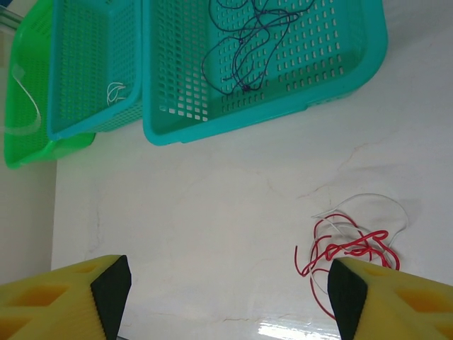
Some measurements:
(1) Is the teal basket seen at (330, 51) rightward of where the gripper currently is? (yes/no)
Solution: Yes.
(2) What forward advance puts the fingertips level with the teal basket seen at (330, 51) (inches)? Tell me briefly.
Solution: Still 10.8 inches.
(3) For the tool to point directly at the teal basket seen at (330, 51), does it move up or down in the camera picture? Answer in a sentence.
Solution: Go up to aim at the teal basket seen at (330, 51).
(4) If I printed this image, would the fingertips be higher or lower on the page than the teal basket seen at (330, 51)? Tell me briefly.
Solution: In the image, the fingertips appear lower than the teal basket seen at (330, 51).
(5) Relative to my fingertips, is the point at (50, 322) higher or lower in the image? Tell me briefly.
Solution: The point at (50, 322) is lower in the image.
